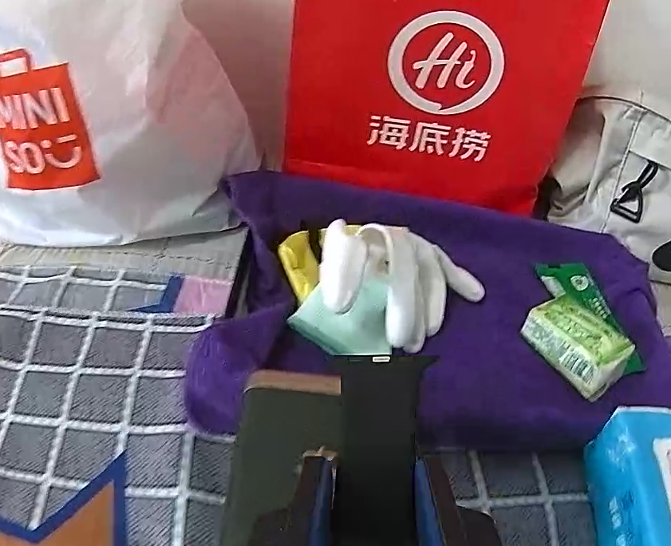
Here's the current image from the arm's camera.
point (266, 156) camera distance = 43.4 cm
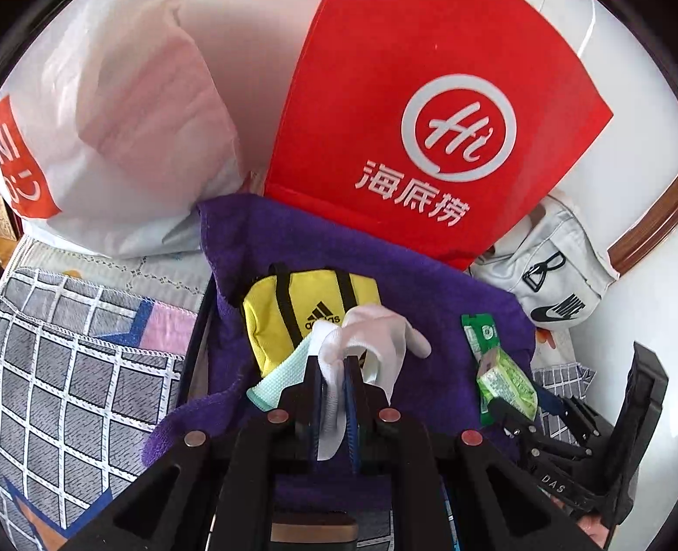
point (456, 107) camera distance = 13.3 cm
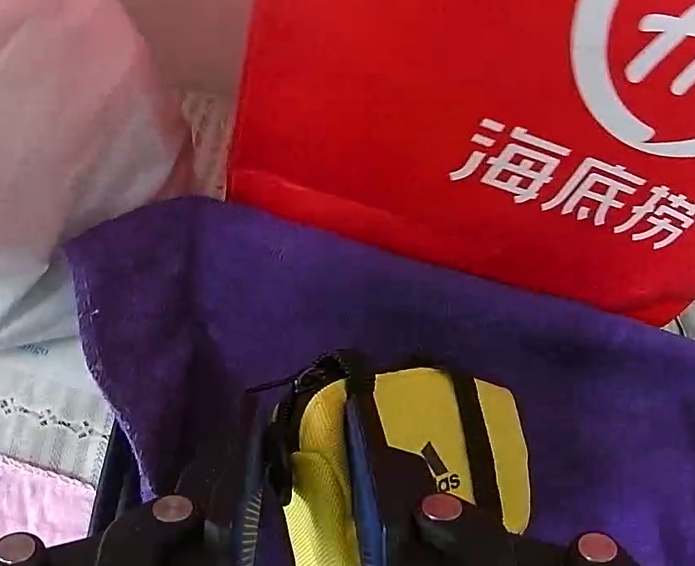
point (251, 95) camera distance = 13.7 cm
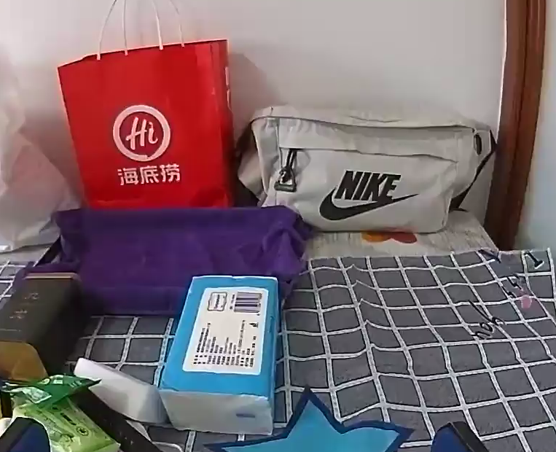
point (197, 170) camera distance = 64.2 cm
